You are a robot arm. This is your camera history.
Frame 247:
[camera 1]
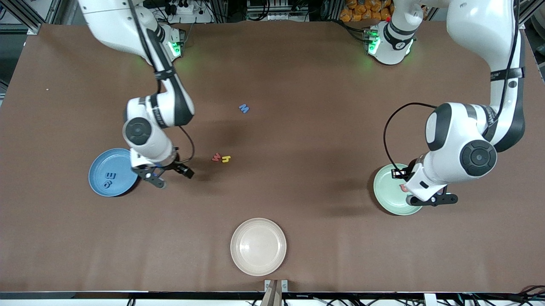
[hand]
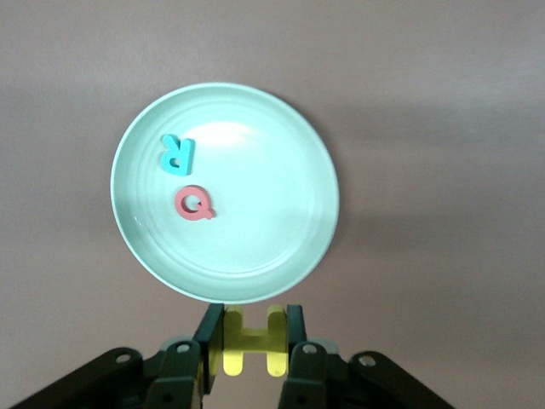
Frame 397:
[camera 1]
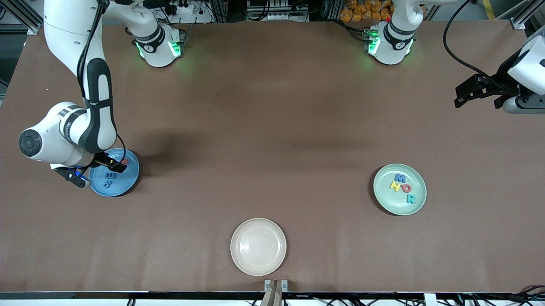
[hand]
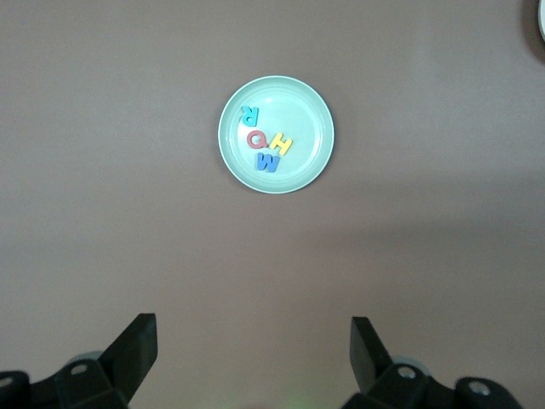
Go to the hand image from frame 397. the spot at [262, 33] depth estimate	22 inches
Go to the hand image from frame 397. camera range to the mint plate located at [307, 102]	22 inches
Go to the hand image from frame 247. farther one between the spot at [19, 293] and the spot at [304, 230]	the spot at [19, 293]
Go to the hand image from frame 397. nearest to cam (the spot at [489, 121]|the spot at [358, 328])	the spot at [358, 328]
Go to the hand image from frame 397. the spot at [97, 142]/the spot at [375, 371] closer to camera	the spot at [375, 371]
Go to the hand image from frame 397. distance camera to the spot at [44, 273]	25 inches
